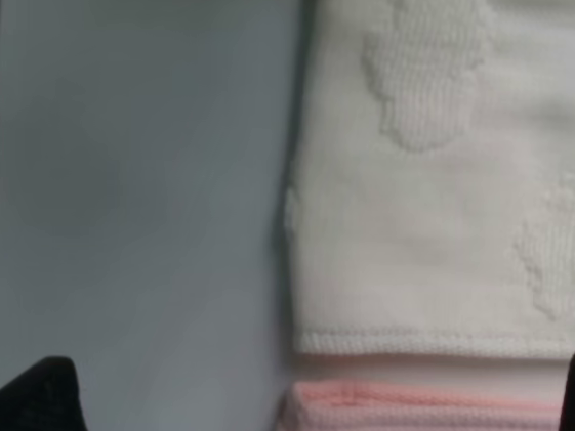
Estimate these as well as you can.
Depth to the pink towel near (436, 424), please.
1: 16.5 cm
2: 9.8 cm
1
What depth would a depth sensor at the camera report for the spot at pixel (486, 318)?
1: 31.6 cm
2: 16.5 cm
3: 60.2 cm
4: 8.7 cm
2
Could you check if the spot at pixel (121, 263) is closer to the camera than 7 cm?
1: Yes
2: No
2
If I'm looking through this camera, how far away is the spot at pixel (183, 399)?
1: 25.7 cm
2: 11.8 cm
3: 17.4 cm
3
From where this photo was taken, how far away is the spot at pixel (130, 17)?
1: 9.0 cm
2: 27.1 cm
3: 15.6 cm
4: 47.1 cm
3
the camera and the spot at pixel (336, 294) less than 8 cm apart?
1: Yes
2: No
2
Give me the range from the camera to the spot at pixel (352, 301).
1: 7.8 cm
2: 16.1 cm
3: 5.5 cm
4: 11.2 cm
2
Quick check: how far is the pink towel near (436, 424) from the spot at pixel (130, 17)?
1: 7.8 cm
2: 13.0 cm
2
